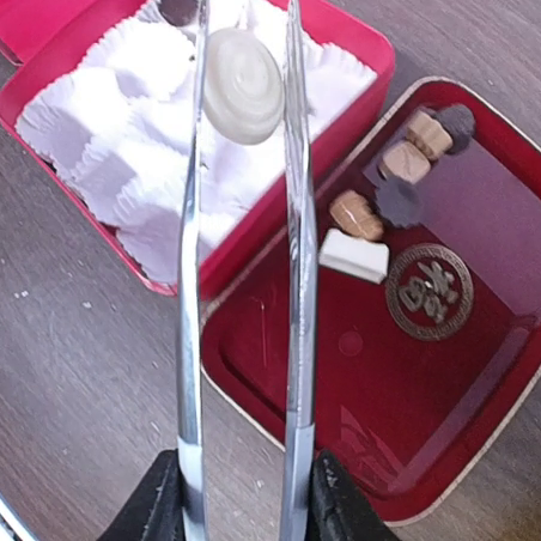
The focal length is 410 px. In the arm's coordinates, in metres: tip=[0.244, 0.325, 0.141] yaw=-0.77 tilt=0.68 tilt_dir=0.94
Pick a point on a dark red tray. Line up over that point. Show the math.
Dark red tray: at (411, 409)
Going straight down, the gripper lands at: (274, 406)
Offset right in the picture ≈ 0.078 m
Offset up in the picture ≈ -0.007 m
Picture right, in the arm's axes = (cos(yaw), sin(yaw)) = (cos(-0.77), sin(-0.77)) = (0.718, -0.696)
Picture up, in the arm's axes = (-sin(yaw), cos(yaw)) = (0.696, 0.718)
Move = offset right * picture right + offset up * picture up = 0.078 * (0.718, -0.696) + (-0.007) * (0.696, 0.718) = (0.051, -0.059) m
Goal = tip + move = (0.244, 0.325) + (0.051, -0.059) = (0.295, 0.266) m
Distance to move = sqrt(0.051^2 + (-0.059)^2) = 0.078 m
Lined up before the move (within 0.02 m)? 0.078 >= 0.02, so no
